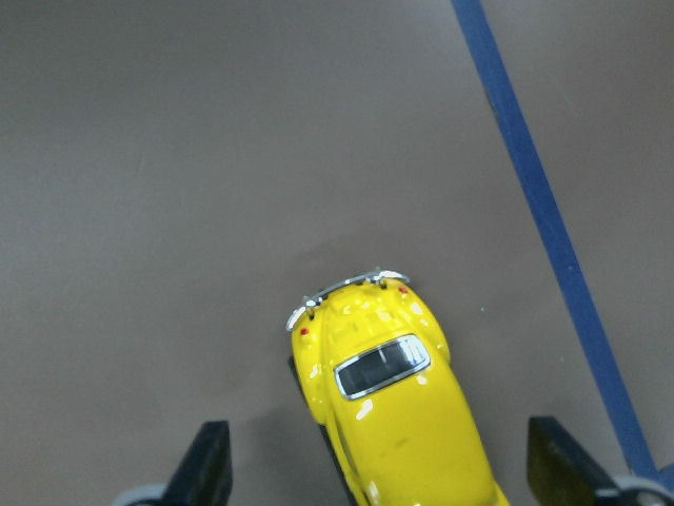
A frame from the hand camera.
What is the distance between the camera and the yellow beetle car at x=385, y=411? In cm, please. Write numbers in words.
=> thirteen centimetres
Is the separation between pixel x=480, y=306 and the camera under 10 centimetres?
=> no
depth from camera for pixel x=607, y=121
In cm, please. Write numbers in words.
=> eighteen centimetres
I'd like the distance from the camera to pixel x=191, y=96. In cm, please. Write numbers in words.
=> sixteen centimetres
Camera distance of pixel x=553, y=432? In cm, please. Write numbers in words.
=> thirteen centimetres
What distance separates the yellow beetle car at x=385, y=411 from pixel x=480, y=306? In cm, please. Write numbers in words.
=> six centimetres
So how far away from us is pixel x=356, y=257 in this picture? In cm, please. Write numbers in words.
=> seventeen centimetres
